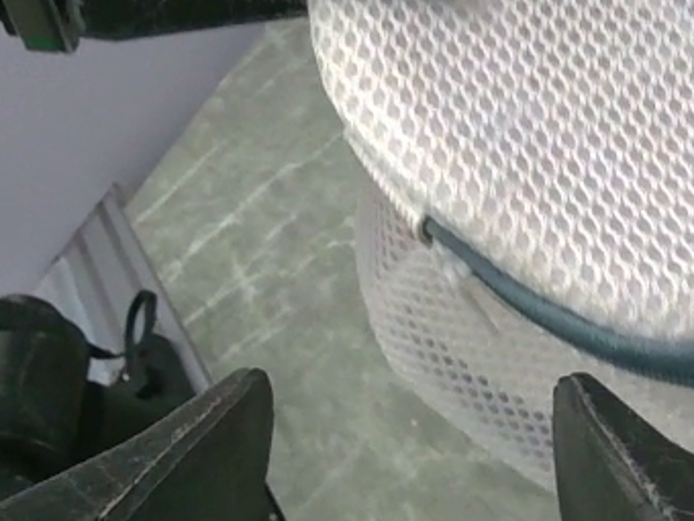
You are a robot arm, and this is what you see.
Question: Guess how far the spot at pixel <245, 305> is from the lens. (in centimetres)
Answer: Roughly 53.9 centimetres.

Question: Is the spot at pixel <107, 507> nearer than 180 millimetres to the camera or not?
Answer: Yep.

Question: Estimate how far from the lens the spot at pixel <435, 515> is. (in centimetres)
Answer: Roughly 36.9 centimetres.

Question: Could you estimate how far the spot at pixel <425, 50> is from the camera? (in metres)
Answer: Roughly 0.159 metres.

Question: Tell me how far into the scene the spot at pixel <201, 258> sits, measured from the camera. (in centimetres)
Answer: Roughly 59.8 centimetres.

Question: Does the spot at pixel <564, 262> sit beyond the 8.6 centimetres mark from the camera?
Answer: Yep.

